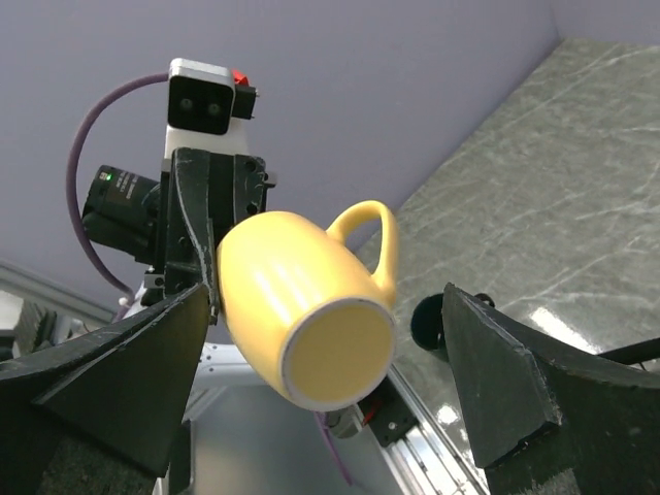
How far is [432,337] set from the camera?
0.624 metres

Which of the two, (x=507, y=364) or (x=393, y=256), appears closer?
(x=507, y=364)

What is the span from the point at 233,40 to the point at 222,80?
404mm

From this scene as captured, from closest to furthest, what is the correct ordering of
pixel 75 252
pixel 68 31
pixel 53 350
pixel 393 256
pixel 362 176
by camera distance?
pixel 53 350
pixel 393 256
pixel 68 31
pixel 75 252
pixel 362 176

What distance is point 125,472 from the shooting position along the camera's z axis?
9.2 cm

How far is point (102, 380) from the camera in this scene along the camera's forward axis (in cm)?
8.3

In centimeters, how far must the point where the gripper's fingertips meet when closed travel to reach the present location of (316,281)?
1.9

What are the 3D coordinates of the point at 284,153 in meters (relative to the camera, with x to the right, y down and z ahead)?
(-0.097, -0.165, 0.725)

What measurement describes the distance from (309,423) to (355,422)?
0.329 ft

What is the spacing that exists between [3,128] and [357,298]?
24.66 inches

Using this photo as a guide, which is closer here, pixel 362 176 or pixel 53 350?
pixel 53 350

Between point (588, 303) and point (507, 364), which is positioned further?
point (588, 303)

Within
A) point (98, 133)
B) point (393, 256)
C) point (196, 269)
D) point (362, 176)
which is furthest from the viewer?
point (362, 176)

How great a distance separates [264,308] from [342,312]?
3.4 centimetres

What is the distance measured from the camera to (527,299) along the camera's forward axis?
60.1 cm

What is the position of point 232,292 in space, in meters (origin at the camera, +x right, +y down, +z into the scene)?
(-0.050, 0.022, 0.192)

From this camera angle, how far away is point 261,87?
65.4 cm

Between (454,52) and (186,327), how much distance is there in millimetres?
797

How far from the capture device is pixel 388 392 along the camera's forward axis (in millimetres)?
651

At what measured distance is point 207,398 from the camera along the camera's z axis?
0.915 meters

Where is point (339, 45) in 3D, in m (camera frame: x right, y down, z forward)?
(0.003, -0.334, 0.673)

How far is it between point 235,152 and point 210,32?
0.392 m

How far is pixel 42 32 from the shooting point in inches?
20.23

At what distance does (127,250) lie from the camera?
1.080 feet

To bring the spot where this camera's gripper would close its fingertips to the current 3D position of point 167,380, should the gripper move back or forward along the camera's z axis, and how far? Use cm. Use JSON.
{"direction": "back", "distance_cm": 3.6}

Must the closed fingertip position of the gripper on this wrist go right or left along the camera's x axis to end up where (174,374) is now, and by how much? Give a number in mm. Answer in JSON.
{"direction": "left", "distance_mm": 43}

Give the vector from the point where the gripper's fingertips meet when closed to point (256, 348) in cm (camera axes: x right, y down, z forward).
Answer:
(-2.9, 2.5, 2.1)
